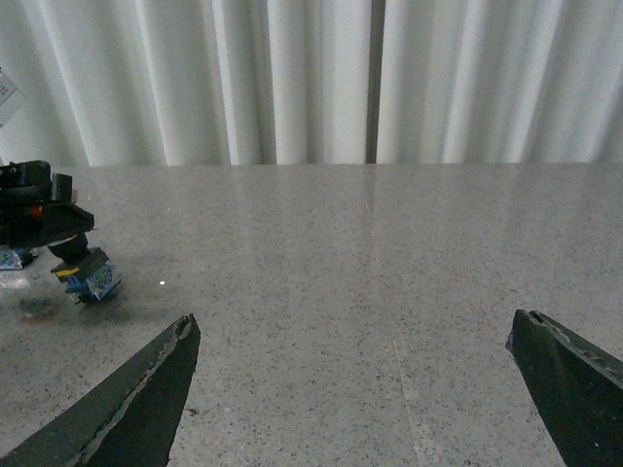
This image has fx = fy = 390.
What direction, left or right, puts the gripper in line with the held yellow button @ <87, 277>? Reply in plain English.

With the gripper as reference, the held yellow button @ <87, 277> sits to the left.

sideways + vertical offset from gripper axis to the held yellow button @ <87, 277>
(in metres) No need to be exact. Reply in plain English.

The in-plane displacement from the gripper axis to the held yellow button @ <87, 277> amounts to 0.20 metres left and 0.12 metres down.

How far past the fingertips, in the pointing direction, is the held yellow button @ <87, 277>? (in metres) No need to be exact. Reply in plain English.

The approach depth from the fingertips to the held yellow button @ <87, 277> is about 0.19 metres.

